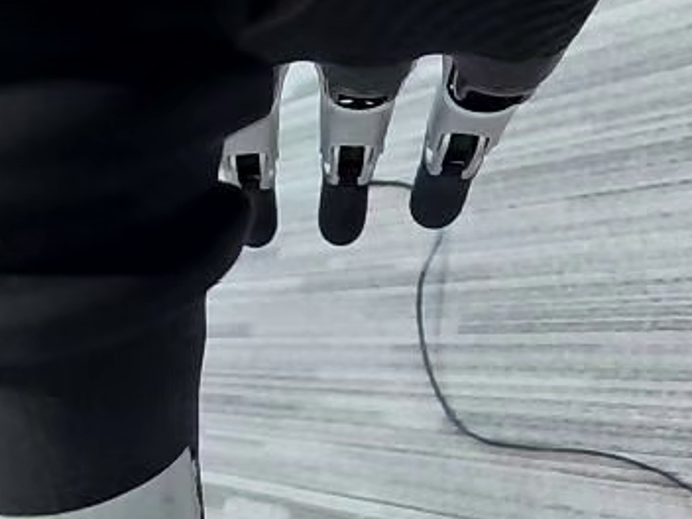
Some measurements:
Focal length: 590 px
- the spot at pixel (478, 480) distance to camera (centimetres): 61.8
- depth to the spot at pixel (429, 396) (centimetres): 69.2
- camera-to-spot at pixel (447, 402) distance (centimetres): 67.7
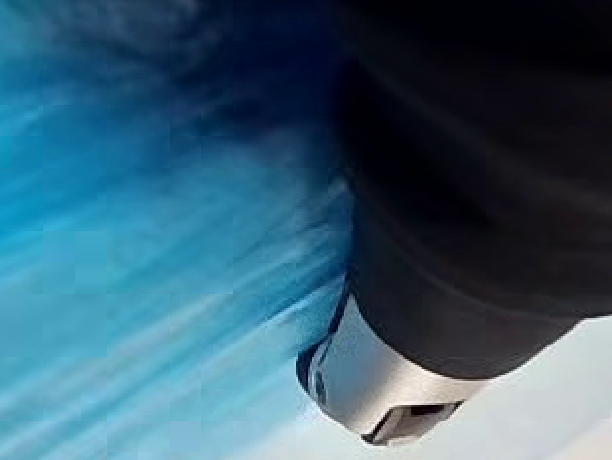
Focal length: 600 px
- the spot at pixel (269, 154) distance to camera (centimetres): 10.0
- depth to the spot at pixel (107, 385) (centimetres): 12.0
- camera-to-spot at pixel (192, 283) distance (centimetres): 11.1
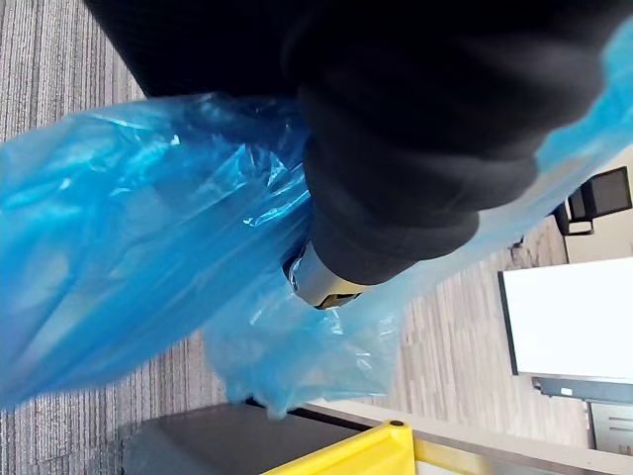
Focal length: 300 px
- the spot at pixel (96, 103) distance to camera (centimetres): 57.1
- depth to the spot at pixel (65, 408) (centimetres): 49.1
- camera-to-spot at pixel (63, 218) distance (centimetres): 10.2
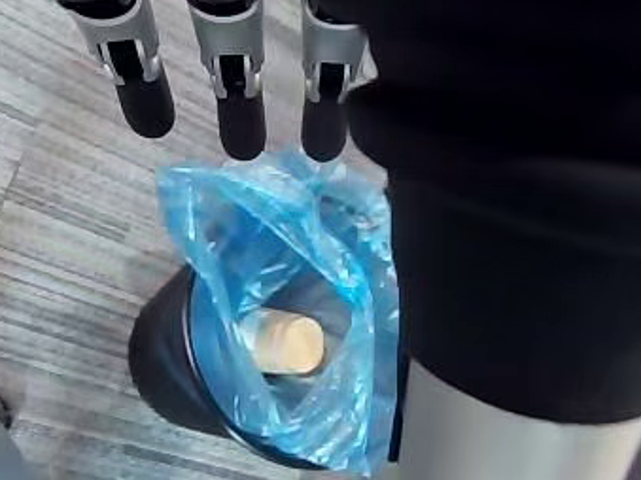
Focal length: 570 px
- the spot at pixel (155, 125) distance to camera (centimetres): 17.9
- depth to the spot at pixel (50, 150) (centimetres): 56.8
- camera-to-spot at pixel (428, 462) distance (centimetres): 8.7
